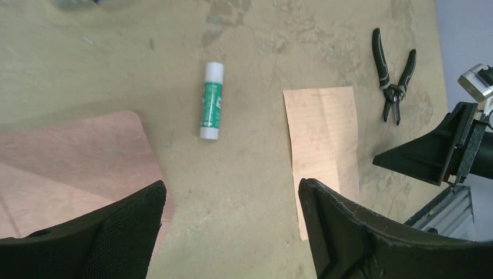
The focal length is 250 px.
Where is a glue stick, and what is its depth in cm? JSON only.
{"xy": [214, 68], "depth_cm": 26.1}
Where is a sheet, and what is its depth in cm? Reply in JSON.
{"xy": [321, 108], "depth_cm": 36.7}
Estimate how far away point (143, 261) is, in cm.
11.3
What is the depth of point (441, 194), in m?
0.574
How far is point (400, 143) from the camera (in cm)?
48.0
